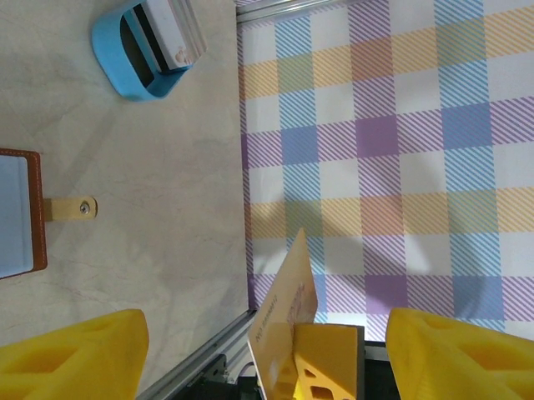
**Question:** If you kept only the pixel columns with index below width / 2, would the wallet @ (22, 242) still be visible?
**Answer:** Yes.

**Question:** Which direction, right or left, would the wallet @ (22, 242) travel in this view if relocated farther from the gripper on the same side?
**Answer:** Left.

